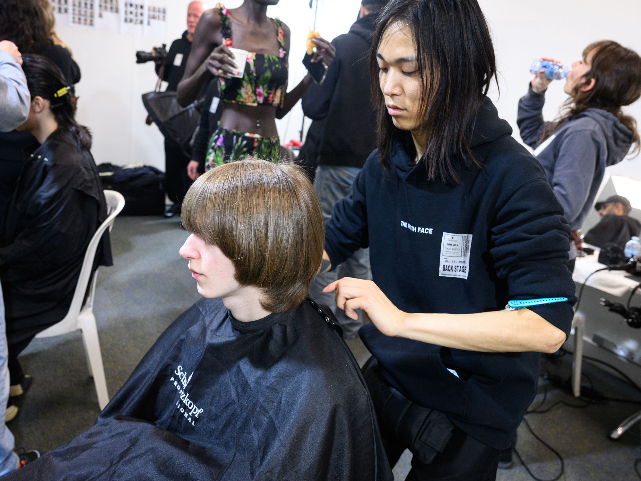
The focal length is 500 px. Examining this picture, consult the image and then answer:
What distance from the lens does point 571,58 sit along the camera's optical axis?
2905 millimetres

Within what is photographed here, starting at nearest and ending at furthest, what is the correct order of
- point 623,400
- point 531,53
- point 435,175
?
point 435,175 < point 623,400 < point 531,53

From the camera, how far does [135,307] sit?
9.28 ft

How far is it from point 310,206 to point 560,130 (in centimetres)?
127

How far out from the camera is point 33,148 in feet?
6.06

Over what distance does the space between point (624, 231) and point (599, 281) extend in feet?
1.69

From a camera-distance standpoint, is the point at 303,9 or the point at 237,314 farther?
the point at 303,9

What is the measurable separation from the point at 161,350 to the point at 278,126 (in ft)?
14.5

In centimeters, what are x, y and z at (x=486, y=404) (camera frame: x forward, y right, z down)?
(91, 30, 30)

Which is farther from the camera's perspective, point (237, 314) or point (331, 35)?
point (331, 35)

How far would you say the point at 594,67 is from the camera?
1.83 metres

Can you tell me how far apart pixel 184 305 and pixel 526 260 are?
7.90ft

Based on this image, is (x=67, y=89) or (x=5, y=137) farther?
(x=5, y=137)

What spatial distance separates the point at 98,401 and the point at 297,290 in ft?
4.61

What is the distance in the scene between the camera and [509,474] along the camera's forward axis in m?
1.92

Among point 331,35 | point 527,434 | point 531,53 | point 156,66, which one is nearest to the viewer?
point 527,434

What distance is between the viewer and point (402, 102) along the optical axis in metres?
0.91

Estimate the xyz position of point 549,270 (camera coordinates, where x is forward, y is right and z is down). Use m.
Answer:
(0.81, 0.37, 0.05)

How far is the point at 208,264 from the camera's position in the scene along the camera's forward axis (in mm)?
938

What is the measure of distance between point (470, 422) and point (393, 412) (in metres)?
0.17

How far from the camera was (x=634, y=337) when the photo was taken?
2670 millimetres

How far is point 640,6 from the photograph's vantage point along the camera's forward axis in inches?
102

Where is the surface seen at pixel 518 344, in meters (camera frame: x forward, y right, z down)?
(0.81, 0.32, 0.17)
